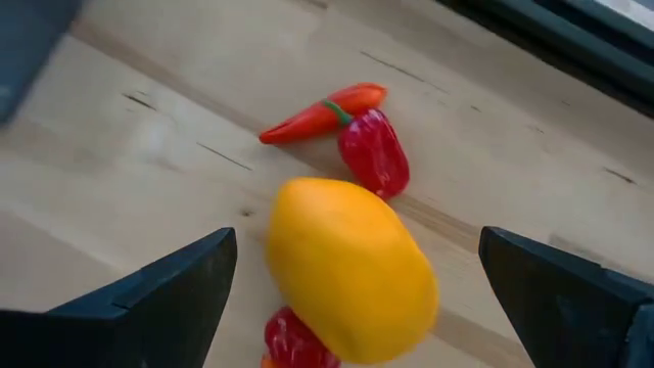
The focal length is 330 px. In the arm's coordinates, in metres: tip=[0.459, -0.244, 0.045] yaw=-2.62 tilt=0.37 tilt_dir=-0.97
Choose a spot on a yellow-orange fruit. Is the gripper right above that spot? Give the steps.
Yellow-orange fruit: pixel (352, 271)
Going straight down, the gripper lands at: (365, 241)
Error right in the image ≈ -0.005 m
Error up in the image ≈ -0.009 m
Image right, in the arm's axes = (cos(yaw), sin(yaw)) = (cos(-2.62), sin(-2.62)) = (-0.867, -0.498)
Image up, in the arm's axes = (-sin(yaw), cos(yaw)) = (0.498, -0.867)
Move = error right × image right + error up × image up = -0.005 × (-0.867, -0.498) + (-0.009) × (0.498, -0.867) = (0.000, 0.010) m
New position = tip + move = (0.459, -0.244) + (0.000, 0.010) = (0.459, -0.234) m
Distance to move = √(0.000² + 0.010²) = 0.010 m
Lined up (within 0.02 m)? 0.010 < 0.02, so yes
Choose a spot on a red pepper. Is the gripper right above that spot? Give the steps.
Red pepper: pixel (373, 151)
Going straight down, the gripper lands at: (365, 241)
Error right in the image ≈ 0.005 m
Error up in the image ≈ 0.032 m
Image right, in the arm's axes = (cos(yaw), sin(yaw)) = (cos(-2.62), sin(-2.62)) = (-0.867, -0.498)
Image up, in the arm's axes = (-sin(yaw), cos(yaw)) = (0.498, -0.867)
Move = error right × image right + error up × image up = 0.005 × (-0.867, -0.498) + 0.032 × (0.498, -0.867) = (0.012, -0.030) m
New position = tip + move = (0.459, -0.244) + (0.012, -0.030) = (0.471, -0.274) m
Distance to move = √(0.012² + (-0.030)²) = 0.032 m
Lined up (within 0.02 m)? 0.032 ≥ 0.02, so no
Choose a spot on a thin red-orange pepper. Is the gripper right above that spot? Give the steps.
Thin red-orange pepper: pixel (322, 116)
Going straight down, the gripper lands at: (365, 241)
Error right in the image ≈ -0.017 m
Error up in the image ≈ 0.048 m
Image right, in the arm's axes = (cos(yaw), sin(yaw)) = (cos(-2.62), sin(-2.62)) = (-0.867, -0.498)
Image up, in the arm's axes = (-sin(yaw), cos(yaw)) = (0.498, -0.867)
Move = error right × image right + error up × image up = -0.017 × (-0.867, -0.498) + 0.048 × (0.498, -0.867) = (0.039, -0.033) m
New position = tip + move = (0.459, -0.244) + (0.039, -0.033) = (0.498, -0.277) m
Distance to move = √(0.039² + (-0.033)²) = 0.051 m
Lined up (within 0.02 m)? 0.051 ≥ 0.02, so no
